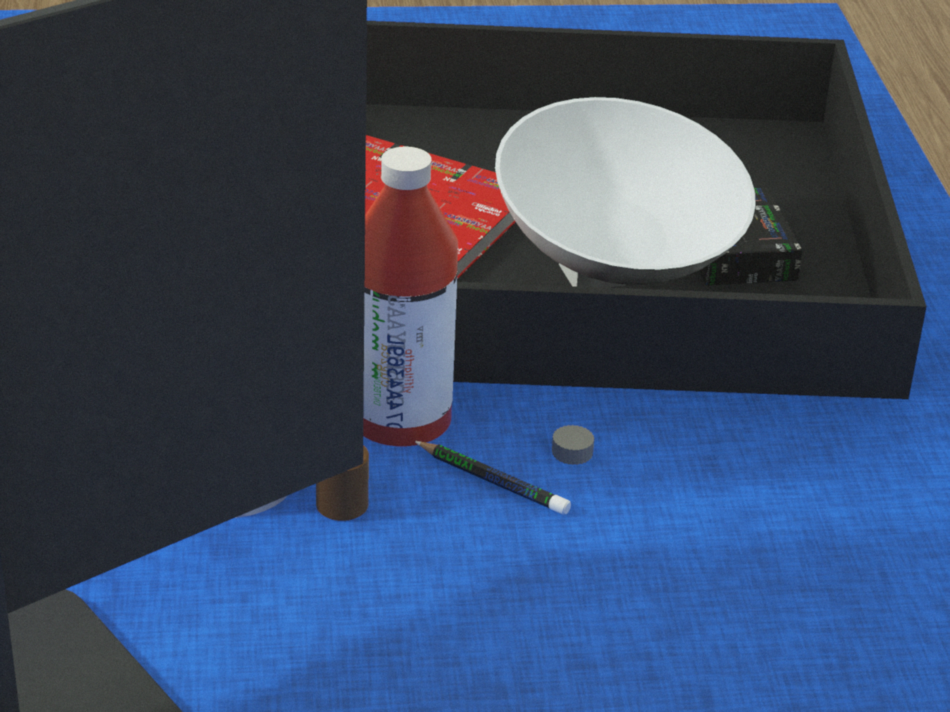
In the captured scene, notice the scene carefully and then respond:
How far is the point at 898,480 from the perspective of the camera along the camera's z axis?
4.298 ft

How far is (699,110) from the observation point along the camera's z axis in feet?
5.583

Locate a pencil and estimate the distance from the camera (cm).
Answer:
(497, 477), 128.4 cm

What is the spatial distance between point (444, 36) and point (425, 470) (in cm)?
49.5

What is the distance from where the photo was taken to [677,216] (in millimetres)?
1477

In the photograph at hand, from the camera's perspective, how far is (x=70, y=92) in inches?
36.56

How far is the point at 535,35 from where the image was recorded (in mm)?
1665

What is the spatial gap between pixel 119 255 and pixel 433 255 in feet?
0.975

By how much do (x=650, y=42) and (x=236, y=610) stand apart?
688mm

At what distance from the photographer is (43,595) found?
1.067 m

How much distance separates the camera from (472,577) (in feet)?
3.991

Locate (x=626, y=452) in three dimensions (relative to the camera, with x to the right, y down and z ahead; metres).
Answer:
(0.098, 0.063, 1.323)

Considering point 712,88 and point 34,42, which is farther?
point 712,88

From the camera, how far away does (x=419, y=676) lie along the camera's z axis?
114.5 centimetres

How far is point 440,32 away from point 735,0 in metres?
2.263

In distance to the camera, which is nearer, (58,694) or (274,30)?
(274,30)

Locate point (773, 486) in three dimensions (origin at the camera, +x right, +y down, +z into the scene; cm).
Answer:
(19.0, 8.3, 130.0)

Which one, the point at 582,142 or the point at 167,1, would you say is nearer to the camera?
the point at 167,1

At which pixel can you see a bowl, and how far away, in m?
(623, 189), 1.493 m
